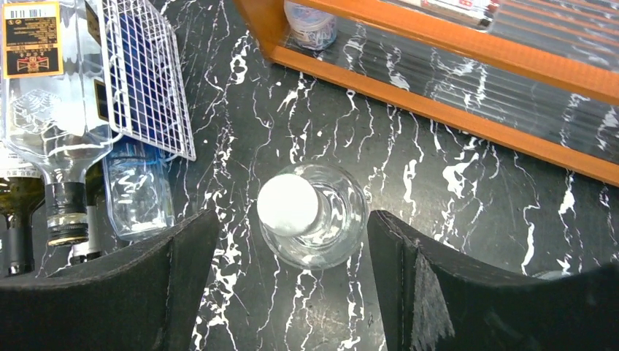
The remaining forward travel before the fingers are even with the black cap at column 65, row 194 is 9cm.
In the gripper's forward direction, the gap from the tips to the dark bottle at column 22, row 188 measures 17cm.
